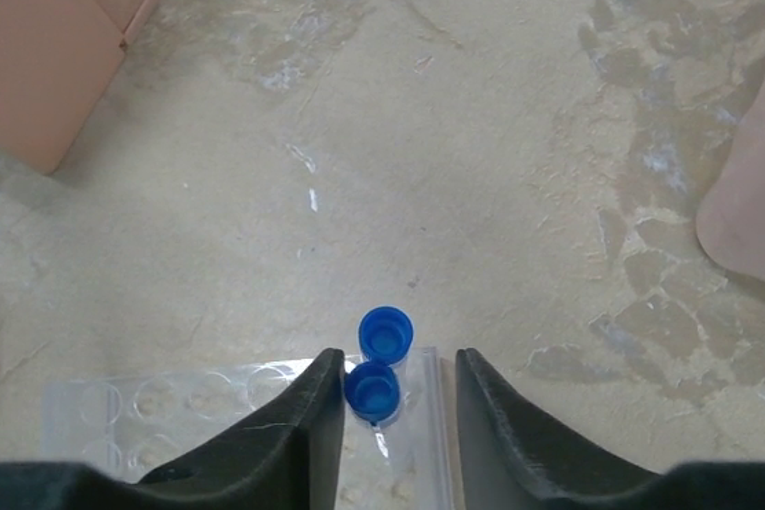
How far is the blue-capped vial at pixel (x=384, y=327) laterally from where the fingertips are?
0.003m to the left, roughly.
